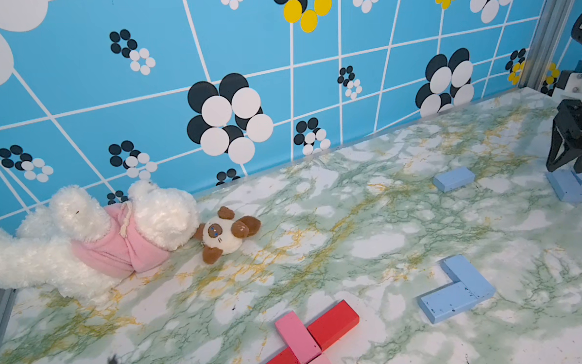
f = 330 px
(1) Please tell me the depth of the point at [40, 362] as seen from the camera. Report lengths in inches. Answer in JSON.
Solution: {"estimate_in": 15.6}
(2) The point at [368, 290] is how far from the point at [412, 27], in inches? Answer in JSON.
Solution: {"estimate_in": 19.9}
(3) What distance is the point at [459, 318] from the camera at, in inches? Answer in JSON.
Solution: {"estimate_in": 15.9}
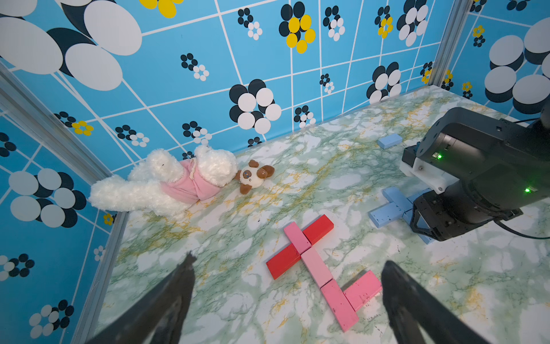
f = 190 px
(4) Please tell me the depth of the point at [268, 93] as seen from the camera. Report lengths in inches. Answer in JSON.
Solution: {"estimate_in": 23.8}
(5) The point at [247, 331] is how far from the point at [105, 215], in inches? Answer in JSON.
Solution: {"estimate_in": 19.6}
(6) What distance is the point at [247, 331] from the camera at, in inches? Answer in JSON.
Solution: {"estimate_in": 12.2}
